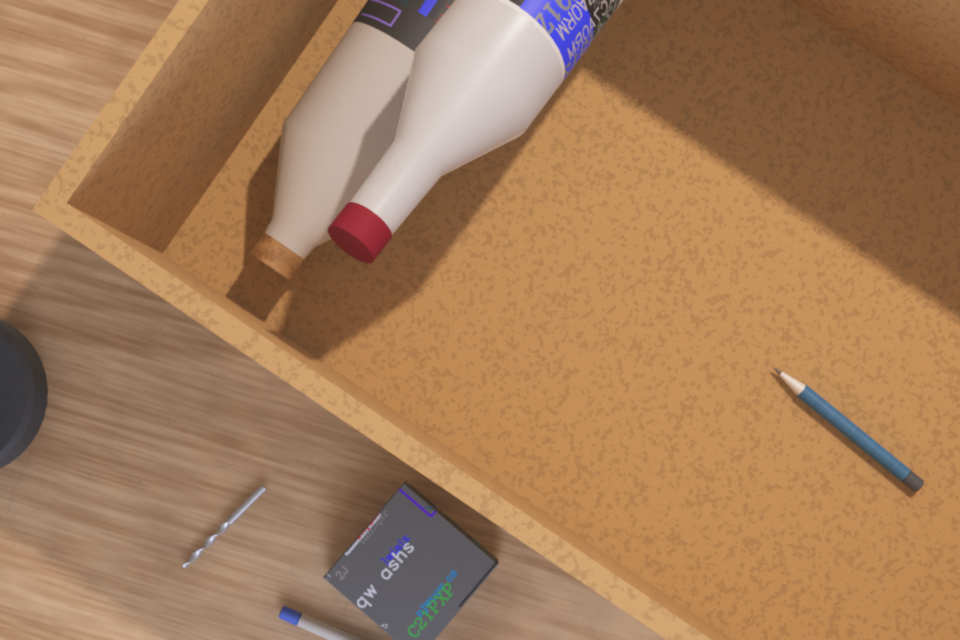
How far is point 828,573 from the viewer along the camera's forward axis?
908 mm

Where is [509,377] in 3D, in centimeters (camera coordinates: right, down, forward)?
(1.9, 3.8, 91.7)

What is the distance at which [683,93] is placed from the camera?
93.0 centimetres

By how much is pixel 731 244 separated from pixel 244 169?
1.072ft

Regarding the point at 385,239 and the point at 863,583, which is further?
the point at 863,583

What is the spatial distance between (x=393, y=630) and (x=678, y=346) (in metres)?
0.260

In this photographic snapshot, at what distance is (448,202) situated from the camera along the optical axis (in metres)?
0.925

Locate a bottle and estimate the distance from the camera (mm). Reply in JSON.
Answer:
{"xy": [467, 102], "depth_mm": 744}

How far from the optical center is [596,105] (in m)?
0.930

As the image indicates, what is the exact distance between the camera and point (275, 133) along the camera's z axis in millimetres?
928

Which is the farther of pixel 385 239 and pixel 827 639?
pixel 827 639

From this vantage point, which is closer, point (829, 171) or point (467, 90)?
point (467, 90)

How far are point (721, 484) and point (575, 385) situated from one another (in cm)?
11.5

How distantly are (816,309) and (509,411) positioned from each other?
0.214 m

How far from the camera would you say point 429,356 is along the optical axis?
3.010 ft

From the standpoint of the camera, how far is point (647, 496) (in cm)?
91.1

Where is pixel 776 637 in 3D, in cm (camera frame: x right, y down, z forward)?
(19.2, 20.6, 90.5)

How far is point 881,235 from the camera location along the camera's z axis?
36.37 inches
